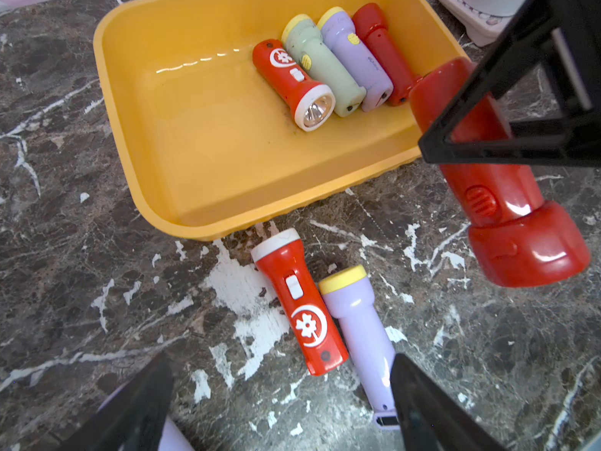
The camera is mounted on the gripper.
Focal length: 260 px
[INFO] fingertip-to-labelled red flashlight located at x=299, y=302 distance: 125 mm
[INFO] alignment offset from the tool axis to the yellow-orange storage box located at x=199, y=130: left 94 mm; up 40 mm
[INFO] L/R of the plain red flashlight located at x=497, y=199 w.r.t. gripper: right
